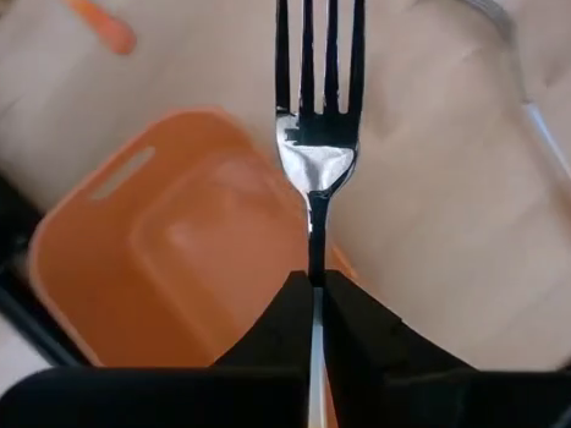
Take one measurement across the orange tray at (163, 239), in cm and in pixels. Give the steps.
Real span: about 15.8 cm
Edge pixels: (73, 338), (272, 162)
Apparent span = sqrt((272 - 73)^2 + (338 - 162)^2) = 266 px
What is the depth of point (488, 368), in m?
0.269
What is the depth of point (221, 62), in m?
0.259
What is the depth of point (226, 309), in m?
0.285
